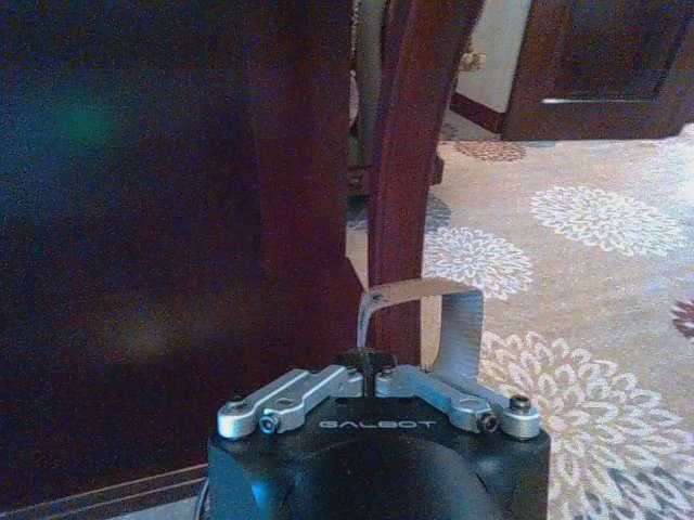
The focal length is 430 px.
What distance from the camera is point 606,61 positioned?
5.607 feet

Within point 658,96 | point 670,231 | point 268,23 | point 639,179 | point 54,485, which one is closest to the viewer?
point 54,485

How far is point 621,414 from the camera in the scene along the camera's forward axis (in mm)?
745

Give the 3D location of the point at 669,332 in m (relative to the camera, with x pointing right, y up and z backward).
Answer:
(0.708, -0.152, -0.914)

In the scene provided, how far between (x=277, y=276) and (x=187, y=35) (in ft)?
1.503

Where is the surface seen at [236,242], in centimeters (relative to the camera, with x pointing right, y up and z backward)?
(-19.9, 3.8, -79.7)

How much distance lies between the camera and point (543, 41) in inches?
65.45

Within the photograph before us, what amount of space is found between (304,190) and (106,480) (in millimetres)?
556

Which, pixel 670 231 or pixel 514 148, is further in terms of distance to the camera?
pixel 514 148

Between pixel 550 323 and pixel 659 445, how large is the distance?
0.293 metres

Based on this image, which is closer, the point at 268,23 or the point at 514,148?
the point at 268,23

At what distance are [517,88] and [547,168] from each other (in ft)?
1.321

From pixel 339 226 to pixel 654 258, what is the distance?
2.920 feet

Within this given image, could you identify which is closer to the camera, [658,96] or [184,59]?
[184,59]

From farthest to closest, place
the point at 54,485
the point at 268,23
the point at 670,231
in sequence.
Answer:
1. the point at 670,231
2. the point at 268,23
3. the point at 54,485

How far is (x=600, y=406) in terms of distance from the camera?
757 mm

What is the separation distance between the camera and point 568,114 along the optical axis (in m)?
1.815

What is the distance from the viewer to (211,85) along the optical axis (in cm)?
64.4

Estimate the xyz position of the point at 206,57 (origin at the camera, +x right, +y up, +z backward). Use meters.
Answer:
(-0.199, 0.299, -0.616)

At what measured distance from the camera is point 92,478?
0.569 meters

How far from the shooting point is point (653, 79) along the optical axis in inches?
69.01

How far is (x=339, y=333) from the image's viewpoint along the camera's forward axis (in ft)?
2.557

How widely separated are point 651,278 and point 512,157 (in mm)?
768
